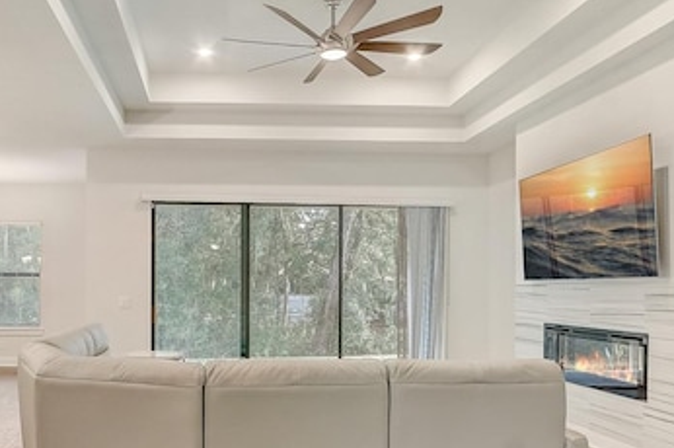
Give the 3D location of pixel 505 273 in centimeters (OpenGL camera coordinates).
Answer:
(178, -58, -695)

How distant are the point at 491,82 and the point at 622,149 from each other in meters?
1.49

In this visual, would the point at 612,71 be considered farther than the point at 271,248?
No

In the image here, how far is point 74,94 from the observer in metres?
4.61

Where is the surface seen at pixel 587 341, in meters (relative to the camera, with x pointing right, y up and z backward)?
(1.93, -0.96, -5.07)

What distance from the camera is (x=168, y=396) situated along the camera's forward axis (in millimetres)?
2295

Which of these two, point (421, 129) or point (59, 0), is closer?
point (59, 0)

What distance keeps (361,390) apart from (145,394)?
896 mm

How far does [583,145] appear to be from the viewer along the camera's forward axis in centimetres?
524

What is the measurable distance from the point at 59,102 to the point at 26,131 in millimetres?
1275

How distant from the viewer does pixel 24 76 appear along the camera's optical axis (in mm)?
4226

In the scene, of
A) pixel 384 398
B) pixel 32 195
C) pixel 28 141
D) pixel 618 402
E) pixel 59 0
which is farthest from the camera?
pixel 32 195

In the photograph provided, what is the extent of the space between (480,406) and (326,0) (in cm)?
319

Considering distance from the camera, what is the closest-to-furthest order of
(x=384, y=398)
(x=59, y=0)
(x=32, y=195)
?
1. (x=384, y=398)
2. (x=59, y=0)
3. (x=32, y=195)

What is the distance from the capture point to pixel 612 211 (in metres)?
4.62

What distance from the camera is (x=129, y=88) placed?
5304 millimetres

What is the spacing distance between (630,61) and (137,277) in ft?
15.5

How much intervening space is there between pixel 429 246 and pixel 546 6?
305 cm

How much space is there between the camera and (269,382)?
93.9 inches

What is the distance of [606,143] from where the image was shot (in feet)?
16.3

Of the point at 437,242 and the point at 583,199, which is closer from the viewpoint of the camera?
the point at 583,199

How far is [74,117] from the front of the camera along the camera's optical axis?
5.23 m

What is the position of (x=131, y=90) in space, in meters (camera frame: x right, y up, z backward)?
(-1.89, 1.21, -5.36)
